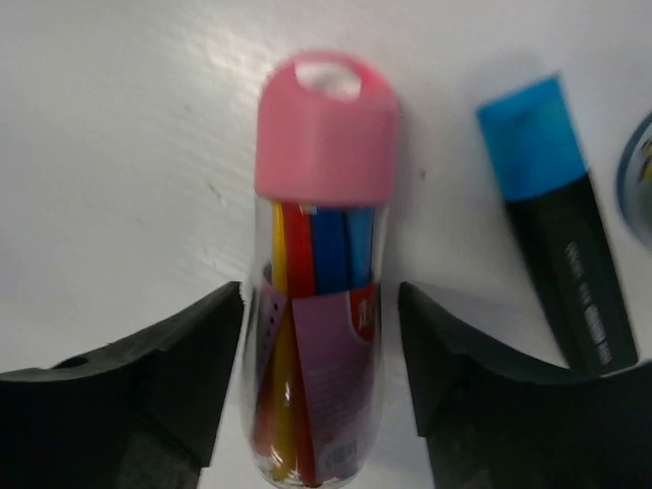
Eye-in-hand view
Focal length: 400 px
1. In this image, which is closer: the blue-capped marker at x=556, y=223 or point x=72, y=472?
point x=72, y=472
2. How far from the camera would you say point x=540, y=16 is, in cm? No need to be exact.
13
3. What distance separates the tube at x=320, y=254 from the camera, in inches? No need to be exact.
4
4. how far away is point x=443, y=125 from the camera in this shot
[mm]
136
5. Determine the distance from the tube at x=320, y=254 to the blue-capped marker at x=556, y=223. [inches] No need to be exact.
3
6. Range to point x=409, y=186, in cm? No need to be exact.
14
